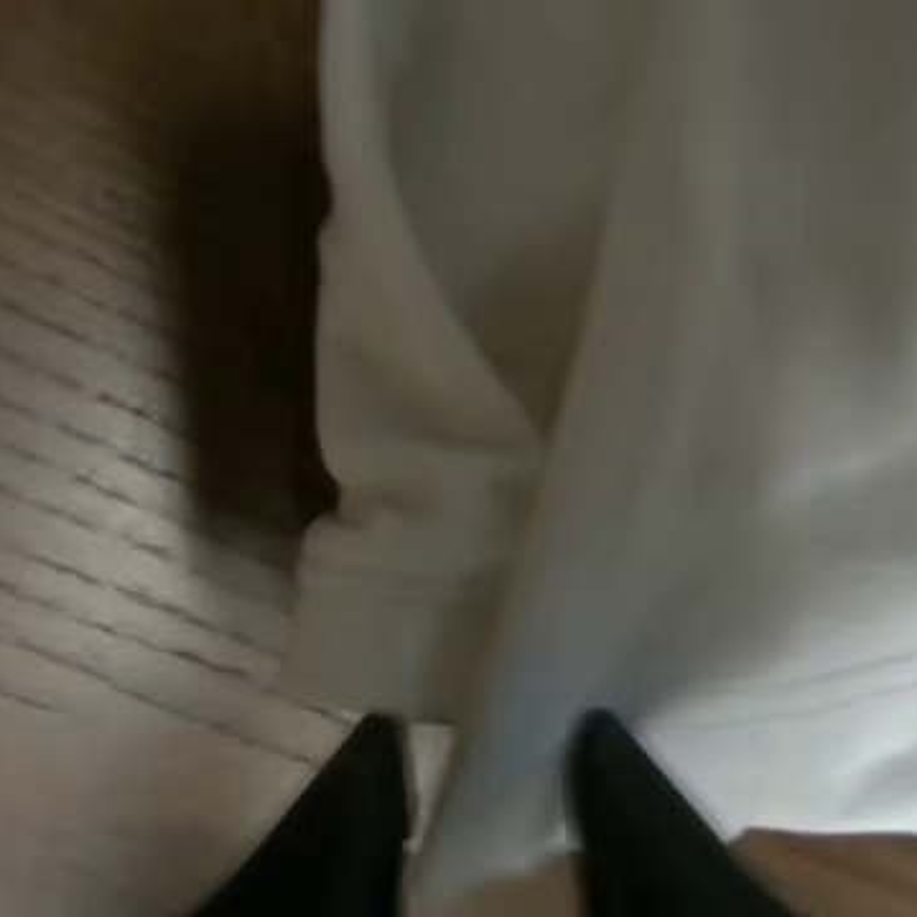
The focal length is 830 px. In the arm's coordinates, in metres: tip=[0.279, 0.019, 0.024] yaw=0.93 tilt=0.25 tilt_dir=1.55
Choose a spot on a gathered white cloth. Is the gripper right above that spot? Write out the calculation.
Gathered white cloth: at (808, 289)
Going straight down, the gripper lands at: (476, 737)
Gap right in the image ≈ 0.052 m
Gap up in the image ≈ 0.049 m
Image right, in the arm's axes = (cos(yaw), sin(yaw)) = (cos(0.93), sin(0.93)) = (0.598, 0.802)
Image up, in the arm's axes = (-sin(yaw), cos(yaw)) = (-0.802, 0.598)
Move = gap right × image right + gap up × image up = 0.052 × (0.598, 0.802) + 0.049 × (-0.802, 0.598) = (-0.008, 0.071) m
New position = tip + move = (0.279, 0.019) + (-0.008, 0.071) = (0.271, 0.090) m
Length of the move = √((-0.008)² + 0.071²) = 0.071 m
Lined up (within 0.02 m)? 0.071 ≥ 0.02, so no
